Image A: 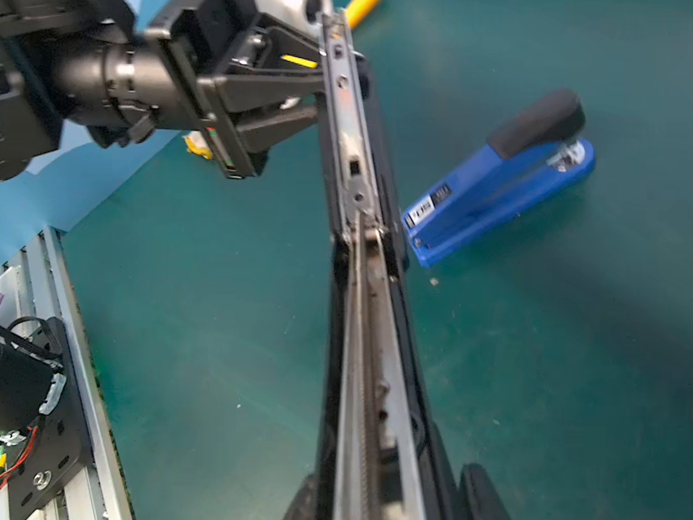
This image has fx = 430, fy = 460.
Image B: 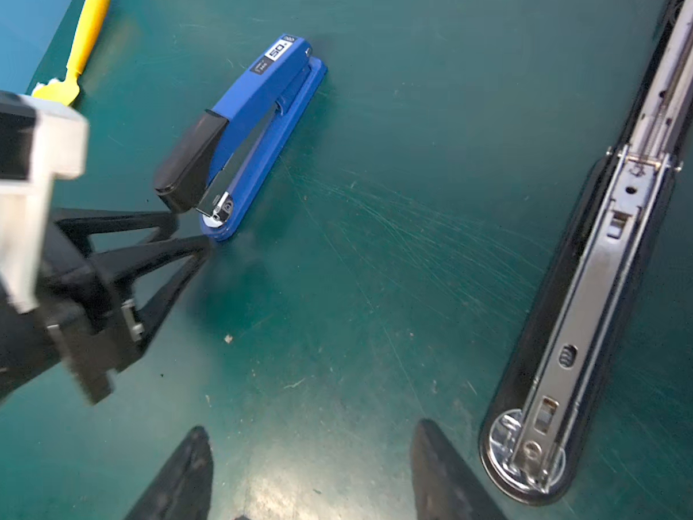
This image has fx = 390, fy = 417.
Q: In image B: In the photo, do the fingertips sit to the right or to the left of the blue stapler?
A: Right.
